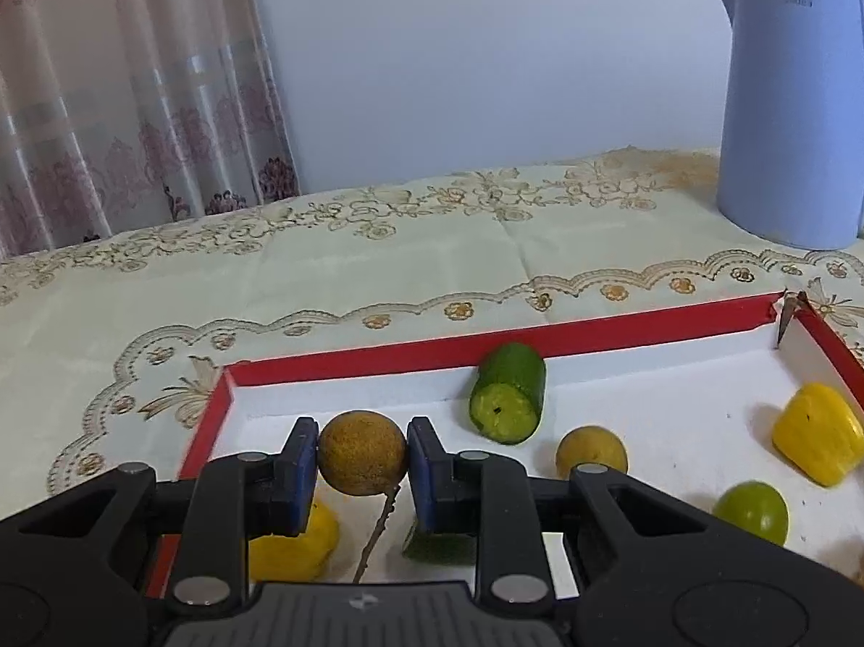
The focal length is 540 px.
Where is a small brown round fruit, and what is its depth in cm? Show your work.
Position in the image: (360, 445)
Edge pixels: (362, 410), (362, 495)
Span in pixels = 495 - 410 = 85 px
Actual span ≈ 2.2 cm
Depth = focal length · actual span / span in pixels = 540 · 2.2 / 85 = 14.0 cm
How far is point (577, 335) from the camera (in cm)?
25.3
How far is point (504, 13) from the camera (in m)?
0.968
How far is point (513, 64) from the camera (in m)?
1.020
